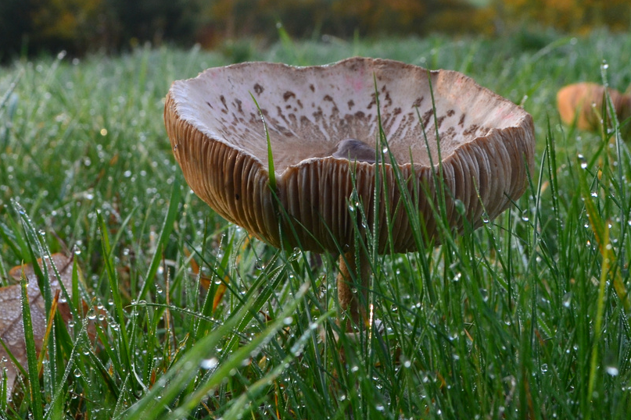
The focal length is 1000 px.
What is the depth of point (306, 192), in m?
0.323
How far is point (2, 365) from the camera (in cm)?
37.2
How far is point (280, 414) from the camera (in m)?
0.323
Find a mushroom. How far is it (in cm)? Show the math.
Pixel: (347, 155)
Opposite edges: (170, 140), (527, 169)
Size in pixels = √((527 - 170)² + (169 - 140)²) = 358 px
Actual size ≈ 12.3 cm
Distance from the camera = focal length · actual size / size in pixels = 1000 · 12.3 / 358 = 34.4 cm
